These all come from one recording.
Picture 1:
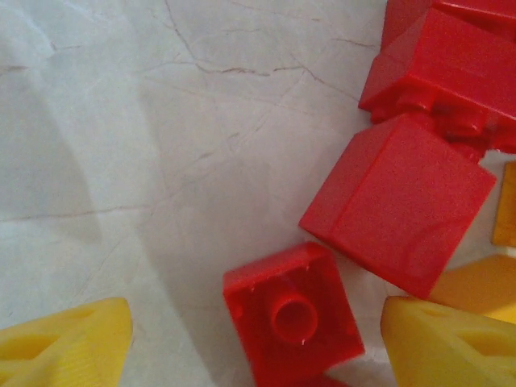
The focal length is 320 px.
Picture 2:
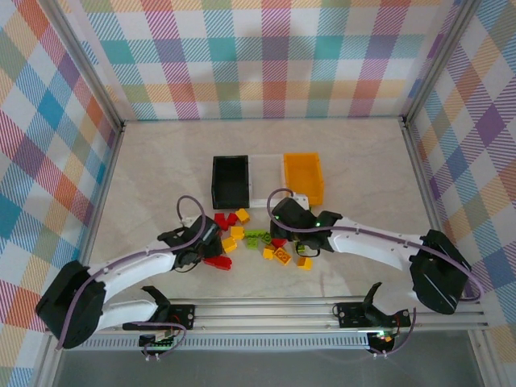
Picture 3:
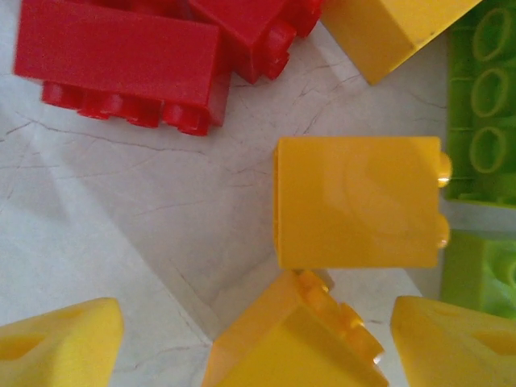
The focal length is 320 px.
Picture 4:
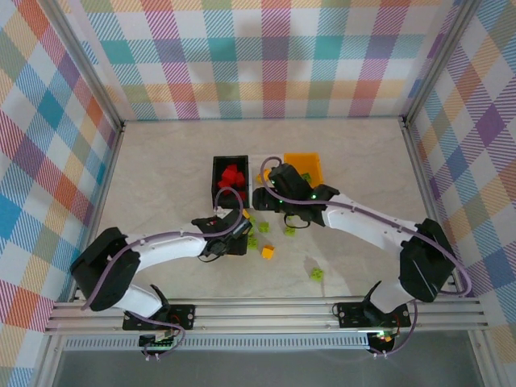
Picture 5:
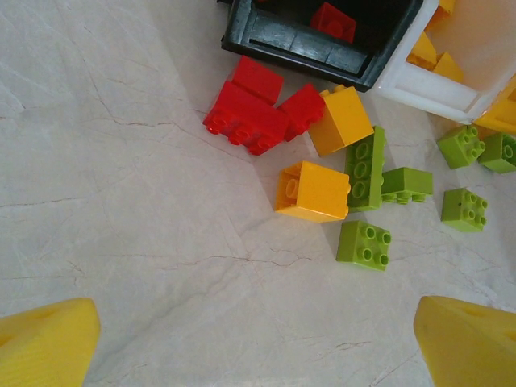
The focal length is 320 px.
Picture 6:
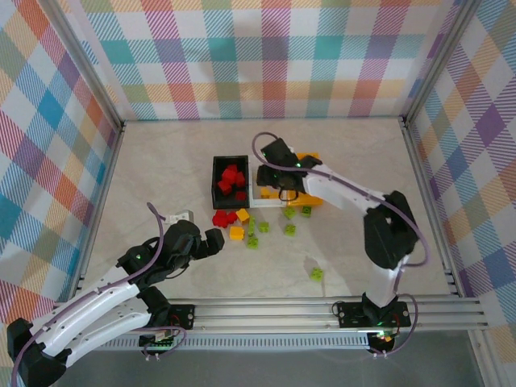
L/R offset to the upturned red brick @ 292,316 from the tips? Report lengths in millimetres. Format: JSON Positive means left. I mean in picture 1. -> {"left_mm": -10}
